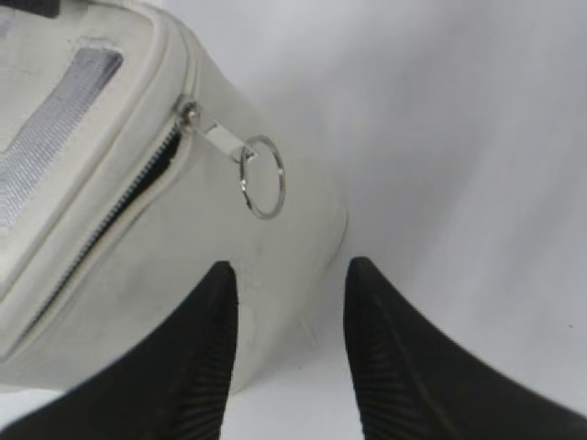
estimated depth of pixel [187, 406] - 7.0cm
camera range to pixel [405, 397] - 6.6cm
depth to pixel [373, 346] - 8.9cm
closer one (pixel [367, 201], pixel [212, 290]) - pixel [212, 290]
